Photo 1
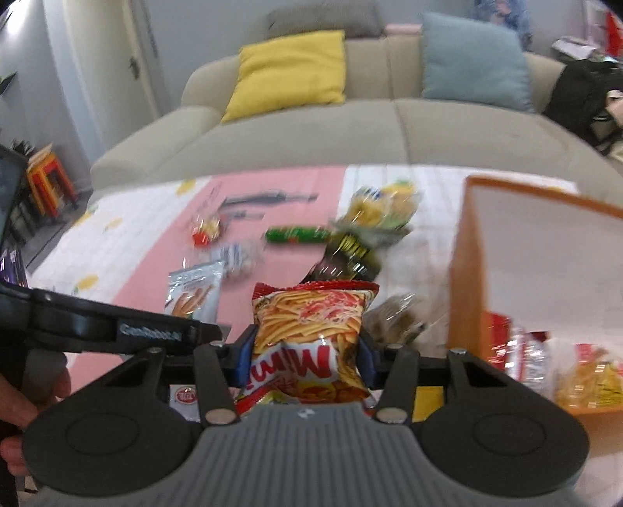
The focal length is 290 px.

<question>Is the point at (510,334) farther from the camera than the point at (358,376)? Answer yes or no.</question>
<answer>yes</answer>
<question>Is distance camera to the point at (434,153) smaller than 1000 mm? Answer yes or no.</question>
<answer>yes</answer>
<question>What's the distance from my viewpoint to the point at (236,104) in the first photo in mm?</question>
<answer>927 mm</answer>
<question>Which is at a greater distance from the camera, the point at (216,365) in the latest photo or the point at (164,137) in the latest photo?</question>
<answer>the point at (164,137) in the latest photo</answer>
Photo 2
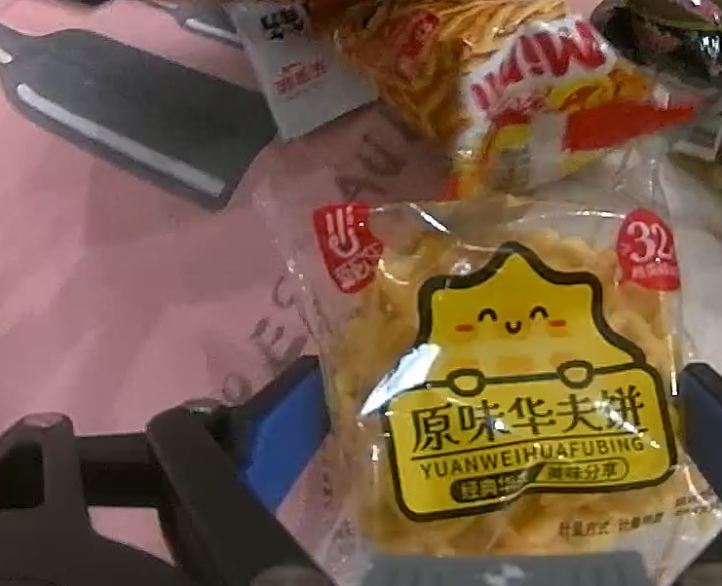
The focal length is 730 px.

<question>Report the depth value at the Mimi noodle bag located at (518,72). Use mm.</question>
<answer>171 mm</answer>
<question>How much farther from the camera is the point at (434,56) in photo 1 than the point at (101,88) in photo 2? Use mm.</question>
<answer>544 mm</answer>
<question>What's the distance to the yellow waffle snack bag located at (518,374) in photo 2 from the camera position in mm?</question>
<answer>125 mm</answer>
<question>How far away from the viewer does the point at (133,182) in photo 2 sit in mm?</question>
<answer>231 mm</answer>
